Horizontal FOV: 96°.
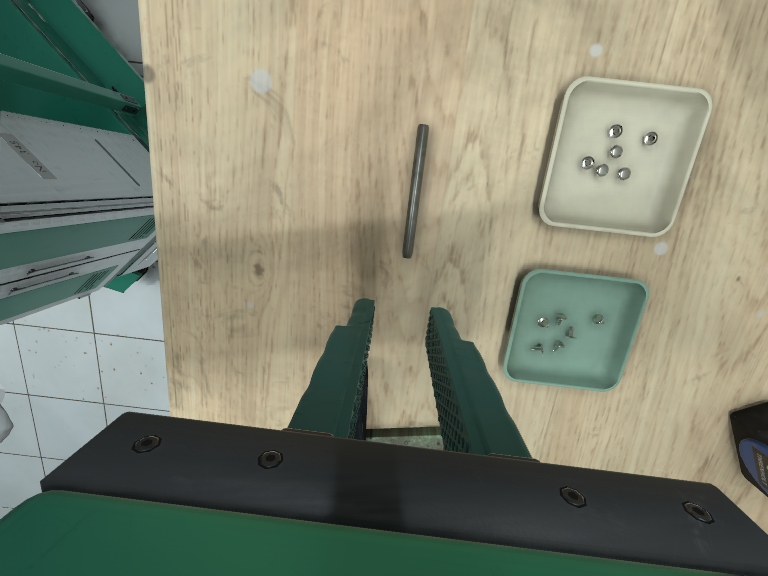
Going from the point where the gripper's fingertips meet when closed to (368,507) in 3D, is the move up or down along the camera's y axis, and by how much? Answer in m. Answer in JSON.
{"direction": "down", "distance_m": 0.017}

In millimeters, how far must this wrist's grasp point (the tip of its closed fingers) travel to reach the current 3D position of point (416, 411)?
125

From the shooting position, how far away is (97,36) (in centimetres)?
87.3

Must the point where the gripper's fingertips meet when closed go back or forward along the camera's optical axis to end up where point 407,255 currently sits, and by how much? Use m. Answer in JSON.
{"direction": "forward", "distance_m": 0.044}

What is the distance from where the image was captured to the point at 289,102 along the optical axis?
0.233 meters

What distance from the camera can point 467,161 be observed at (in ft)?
0.785

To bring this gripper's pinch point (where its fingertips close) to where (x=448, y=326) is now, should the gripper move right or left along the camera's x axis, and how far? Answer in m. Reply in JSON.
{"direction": "right", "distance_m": 0.023}

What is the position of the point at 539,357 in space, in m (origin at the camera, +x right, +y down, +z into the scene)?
(0.123, 0.055, 0.275)

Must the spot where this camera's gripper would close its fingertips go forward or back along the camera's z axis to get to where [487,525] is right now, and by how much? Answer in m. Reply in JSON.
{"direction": "back", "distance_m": 0.148}

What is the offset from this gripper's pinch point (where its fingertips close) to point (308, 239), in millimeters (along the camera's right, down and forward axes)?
(-66, -56, 51)

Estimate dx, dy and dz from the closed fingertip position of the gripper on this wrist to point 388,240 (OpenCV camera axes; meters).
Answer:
(-0.007, -0.055, 0.049)

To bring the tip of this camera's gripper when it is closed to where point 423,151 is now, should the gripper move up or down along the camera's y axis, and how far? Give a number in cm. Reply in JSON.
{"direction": "up", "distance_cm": 11.2}

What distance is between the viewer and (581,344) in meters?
0.270

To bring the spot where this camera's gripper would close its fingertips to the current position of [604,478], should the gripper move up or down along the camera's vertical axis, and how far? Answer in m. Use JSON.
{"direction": "down", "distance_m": 0.019}

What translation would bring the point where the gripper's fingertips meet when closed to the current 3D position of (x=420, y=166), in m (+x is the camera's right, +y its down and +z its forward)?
(0.015, -0.102, 0.027)

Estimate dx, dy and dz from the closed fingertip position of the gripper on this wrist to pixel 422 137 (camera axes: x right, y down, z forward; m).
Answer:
(0.016, -0.120, 0.022)

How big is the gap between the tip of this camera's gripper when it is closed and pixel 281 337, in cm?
12.1

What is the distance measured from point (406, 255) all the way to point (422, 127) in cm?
8.6
